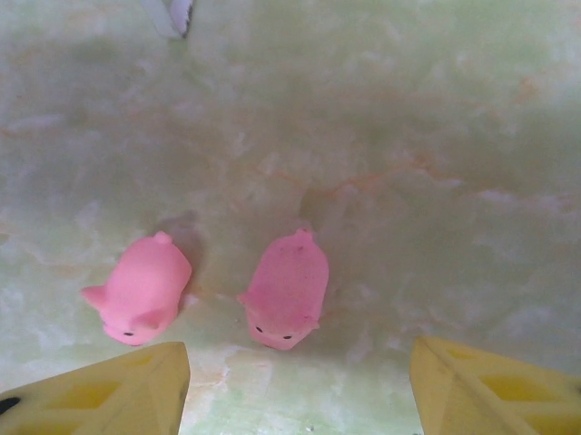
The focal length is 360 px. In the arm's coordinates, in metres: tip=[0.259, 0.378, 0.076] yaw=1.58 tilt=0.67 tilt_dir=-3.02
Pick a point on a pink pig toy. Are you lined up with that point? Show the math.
Pink pig toy: pixel (136, 304)
Spot straight below the gripper: (310, 338)
Error right in the image ≈ -0.067 m
Error up in the image ≈ 0.015 m
Image right, in the arm's axes = (cos(yaw), sin(yaw)) = (cos(1.58), sin(1.58)) = (-0.009, 1.000)
Image up, in the arm's axes = (-sin(yaw), cos(yaw)) = (-1.000, -0.009)
Move = error right × image right + error up × image up = -0.067 × (-0.009, 1.000) + 0.015 × (-1.000, -0.009) = (-0.014, -0.067) m
Target = tip + move = (0.259, 0.378) + (-0.014, -0.067) = (0.245, 0.311) m
Distance to move = √((-0.014)² + (-0.067)²) = 0.068 m
Lined up (within 0.02 m)? 0.068 ≥ 0.02, so no
